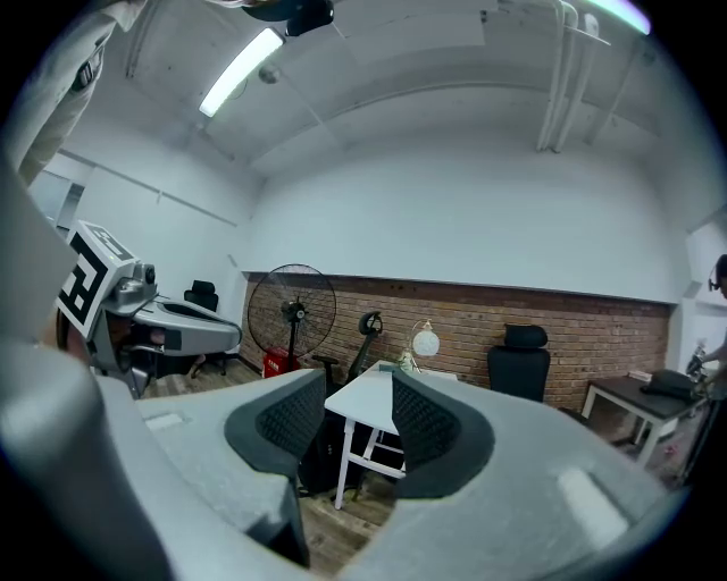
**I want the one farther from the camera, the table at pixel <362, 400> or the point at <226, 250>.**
I think the point at <226, 250>.

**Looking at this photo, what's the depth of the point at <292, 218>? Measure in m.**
Around 2.00 m.

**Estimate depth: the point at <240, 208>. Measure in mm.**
2306 mm or so.

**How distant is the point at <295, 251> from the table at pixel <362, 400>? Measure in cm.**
About 167 cm, straight-line.

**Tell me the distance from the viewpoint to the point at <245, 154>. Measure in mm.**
Maybe 1957 mm.

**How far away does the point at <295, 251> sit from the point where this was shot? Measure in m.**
Maybe 1.87 m.

